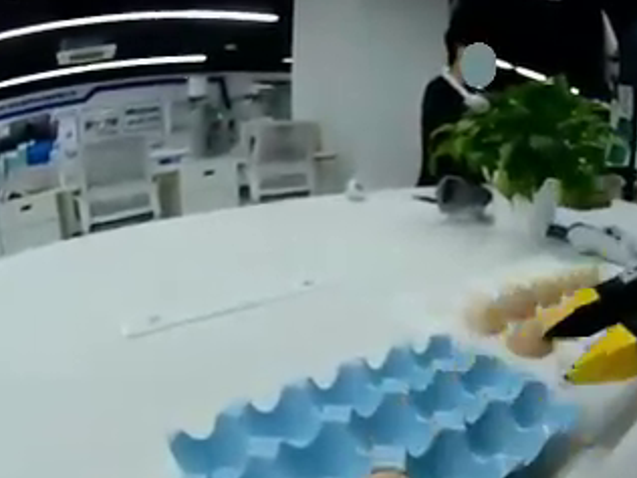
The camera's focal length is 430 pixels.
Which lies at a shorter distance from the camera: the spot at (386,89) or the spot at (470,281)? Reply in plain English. Closer: the spot at (470,281)
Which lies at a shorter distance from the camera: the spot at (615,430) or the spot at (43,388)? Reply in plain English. Closer: the spot at (615,430)
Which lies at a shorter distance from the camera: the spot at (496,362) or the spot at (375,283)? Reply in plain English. Closer: the spot at (496,362)
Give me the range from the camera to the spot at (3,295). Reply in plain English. The camera is 55.9 centimeters from the spot at (3,295).
